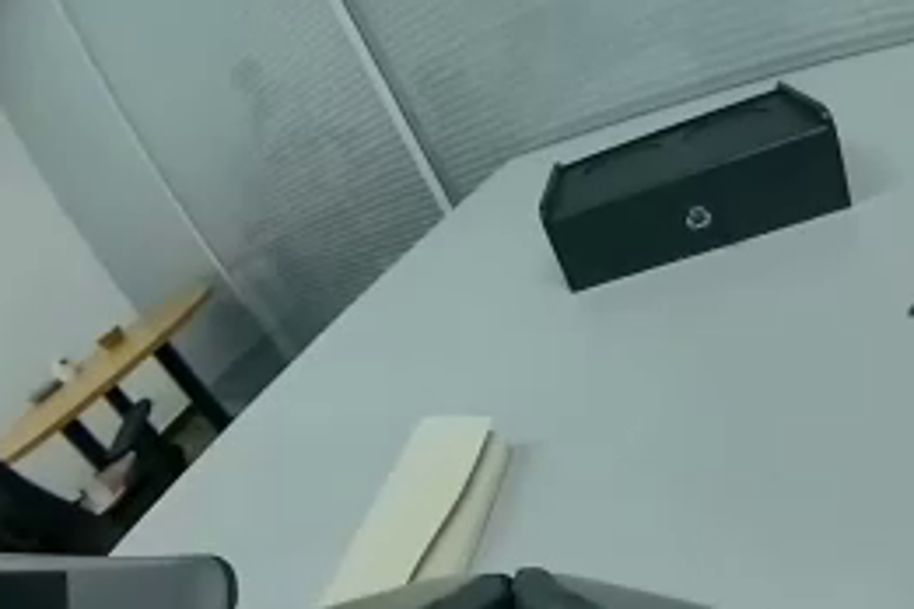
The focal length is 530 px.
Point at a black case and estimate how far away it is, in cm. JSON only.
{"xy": [695, 187], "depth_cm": 39.9}
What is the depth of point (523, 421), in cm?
35.0
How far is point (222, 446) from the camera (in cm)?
53.4
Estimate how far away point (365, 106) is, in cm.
119.5
